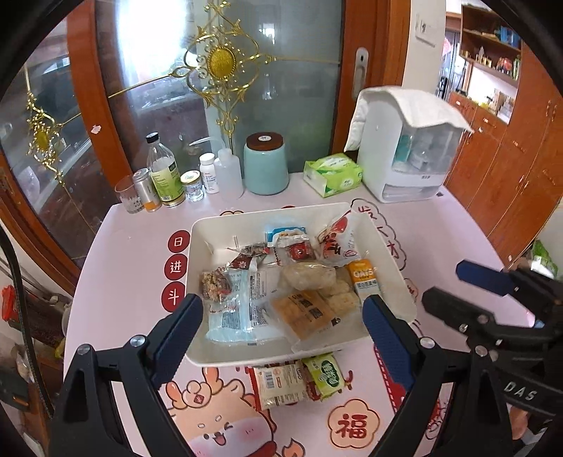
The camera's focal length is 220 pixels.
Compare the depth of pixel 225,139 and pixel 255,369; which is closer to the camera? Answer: pixel 255,369
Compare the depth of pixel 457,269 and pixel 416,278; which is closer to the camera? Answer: pixel 457,269
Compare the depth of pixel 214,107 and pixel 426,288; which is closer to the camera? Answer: pixel 426,288
